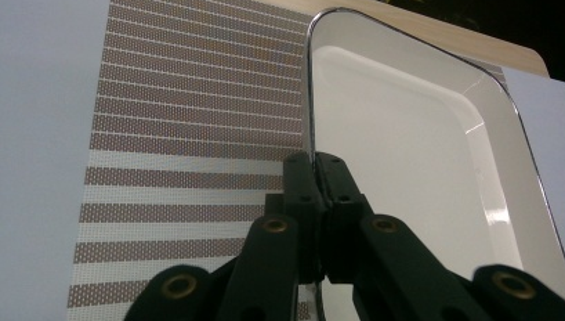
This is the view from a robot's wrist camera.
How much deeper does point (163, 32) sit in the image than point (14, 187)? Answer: The gap is 2.4 in.
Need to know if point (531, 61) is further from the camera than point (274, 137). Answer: yes
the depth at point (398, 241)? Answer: 2.6 in.
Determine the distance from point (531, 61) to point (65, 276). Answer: roughly 24.0 in
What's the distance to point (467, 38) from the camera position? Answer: Point (467, 38) sits about 15.8 in away.
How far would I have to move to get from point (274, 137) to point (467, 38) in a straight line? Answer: My estimate is 13.3 in.
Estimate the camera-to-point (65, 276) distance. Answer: That's 6.5 in.
